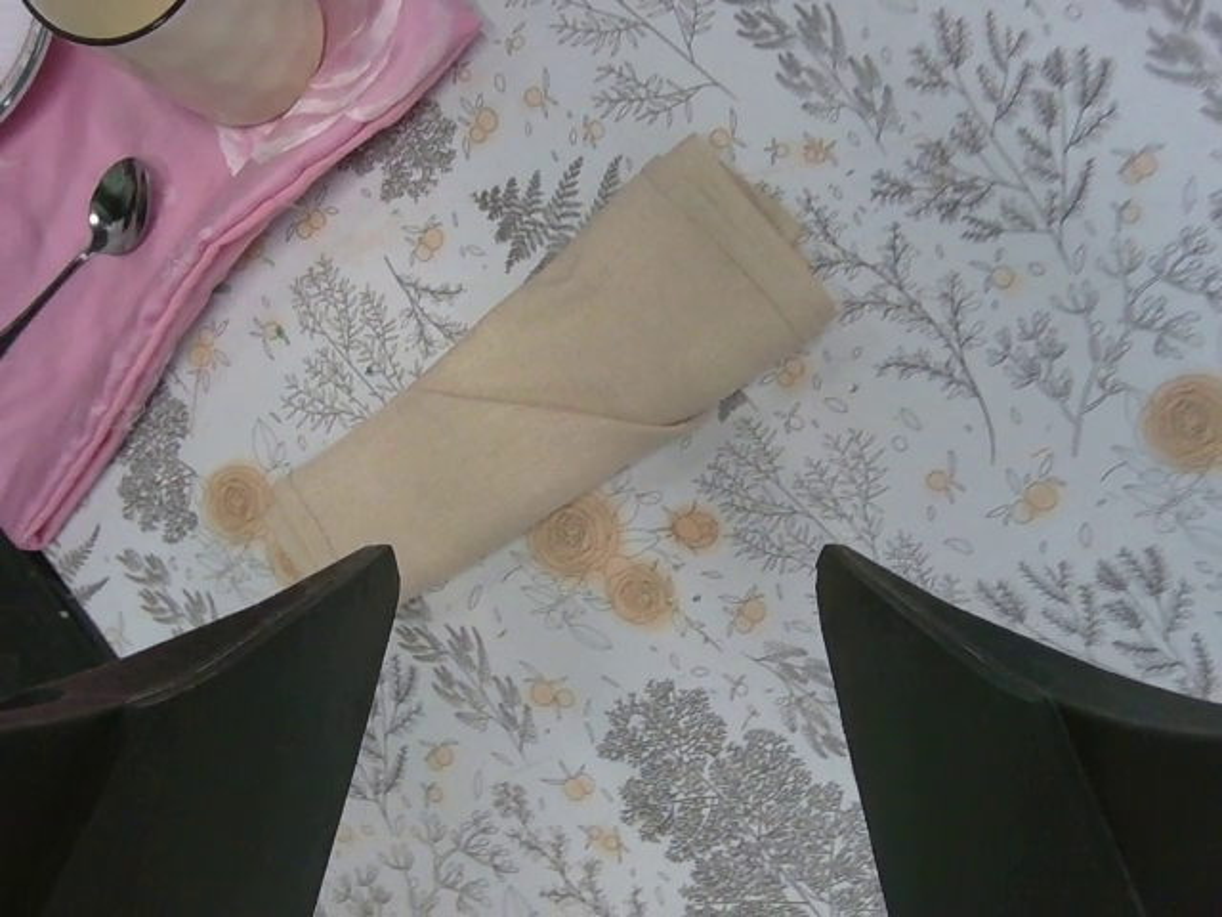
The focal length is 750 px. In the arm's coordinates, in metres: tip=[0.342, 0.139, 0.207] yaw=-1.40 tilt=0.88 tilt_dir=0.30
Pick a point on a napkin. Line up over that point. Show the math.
Napkin: pixel (684, 287)
Where the gripper would land: (675, 506)
Error right in the picture ≈ 0.006 m
Error up in the picture ≈ 0.091 m
Picture right, in the arm's axes = (cos(yaw), sin(yaw)) = (cos(-1.40), sin(-1.40)) = (0.170, -0.985)
Picture up, in the arm's axes = (-sin(yaw), cos(yaw)) = (0.985, 0.170)
Move = error right * picture right + error up * picture up = 0.006 * (0.170, -0.985) + 0.091 * (0.985, 0.170) = (0.091, 0.010) m
Goal = tip + move = (0.342, 0.139) + (0.091, 0.010) = (0.433, 0.149) m
Length of the move = sqrt(0.091^2 + 0.010^2) = 0.092 m
Lined up before moving (within 0.02 m)? 0.092 >= 0.02, so no
